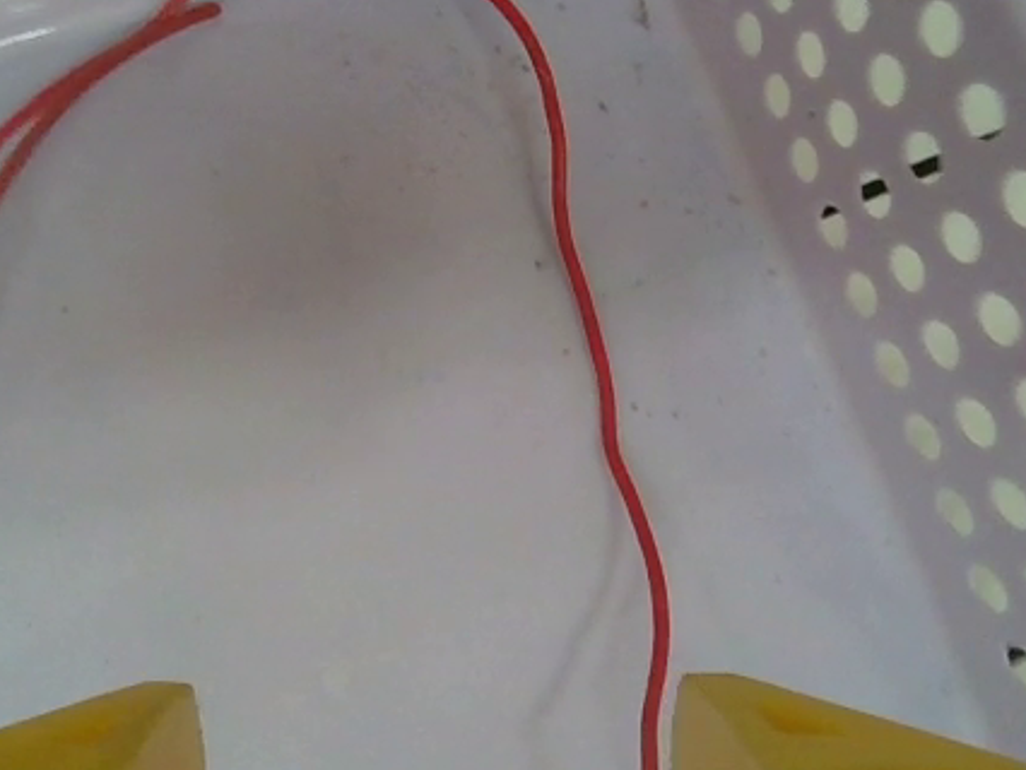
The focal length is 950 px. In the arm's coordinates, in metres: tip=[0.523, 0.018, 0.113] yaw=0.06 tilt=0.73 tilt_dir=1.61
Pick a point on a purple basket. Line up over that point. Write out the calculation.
Purple basket: pixel (851, 152)
Going straight down, the gripper lands at: (424, 682)
Gap right in the picture ≈ 0.082 m
Gap up in the picture ≈ 0.095 m
Picture right, in the arm's axes = (cos(yaw), sin(yaw)) = (cos(0.06), sin(0.06)) = (0.998, 0.060)
Picture up, in the arm's axes = (-sin(yaw), cos(yaw)) = (-0.060, 0.998)
Move = gap right × picture right + gap up × picture up = 0.082 × (0.998, 0.060) + 0.095 × (-0.060, 0.998) = (0.076, 0.100) m
Goal = tip + move = (0.523, 0.018) + (0.076, 0.100) = (0.599, 0.118) m
Distance to move = √(0.076² + 0.100²) = 0.126 m
Lined up before moving (within 0.02 m)? 0.126 ≥ 0.02, so no
